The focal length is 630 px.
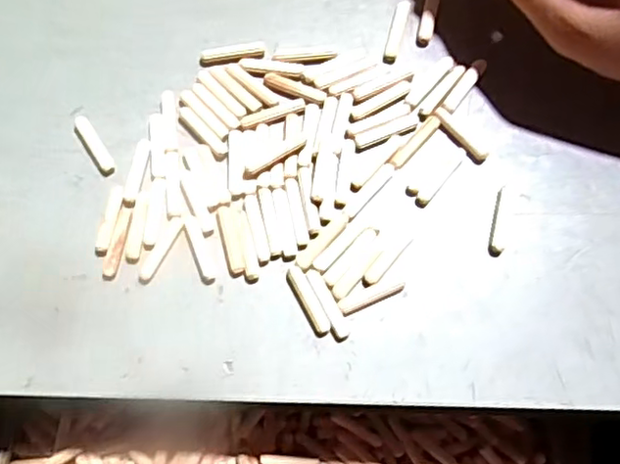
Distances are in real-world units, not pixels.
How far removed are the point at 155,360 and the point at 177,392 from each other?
0.016m

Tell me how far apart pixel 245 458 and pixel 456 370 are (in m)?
0.118

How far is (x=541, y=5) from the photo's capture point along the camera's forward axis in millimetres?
247

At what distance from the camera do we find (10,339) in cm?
25.1

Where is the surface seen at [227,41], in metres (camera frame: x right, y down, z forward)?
(-0.039, -0.090, 0.293)

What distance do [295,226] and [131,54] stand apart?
0.381ft

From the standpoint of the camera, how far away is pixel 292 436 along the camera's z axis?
31.5cm

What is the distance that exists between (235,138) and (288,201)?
37 millimetres

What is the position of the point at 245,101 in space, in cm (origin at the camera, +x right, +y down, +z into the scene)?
(-2.9, -5.8, 27.8)

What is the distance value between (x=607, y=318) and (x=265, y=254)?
0.138 metres

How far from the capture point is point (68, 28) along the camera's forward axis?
0.292 m

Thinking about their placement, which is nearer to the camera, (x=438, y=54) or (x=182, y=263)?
(x=182, y=263)

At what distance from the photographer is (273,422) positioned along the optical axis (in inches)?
12.42

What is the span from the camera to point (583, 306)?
0.864 feet

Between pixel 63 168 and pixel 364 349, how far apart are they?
0.151 meters

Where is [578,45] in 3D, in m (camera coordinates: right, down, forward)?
(0.100, -0.070, 0.247)

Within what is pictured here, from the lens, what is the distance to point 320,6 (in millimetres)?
299

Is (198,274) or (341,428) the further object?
(341,428)

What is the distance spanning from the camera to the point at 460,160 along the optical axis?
0.911 ft

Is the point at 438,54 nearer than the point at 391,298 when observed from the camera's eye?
No

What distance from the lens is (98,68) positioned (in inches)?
11.27

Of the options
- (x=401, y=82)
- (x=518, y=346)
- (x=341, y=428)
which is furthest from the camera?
(x=341, y=428)

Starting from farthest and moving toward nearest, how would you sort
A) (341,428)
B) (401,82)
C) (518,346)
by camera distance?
(341,428) > (401,82) > (518,346)
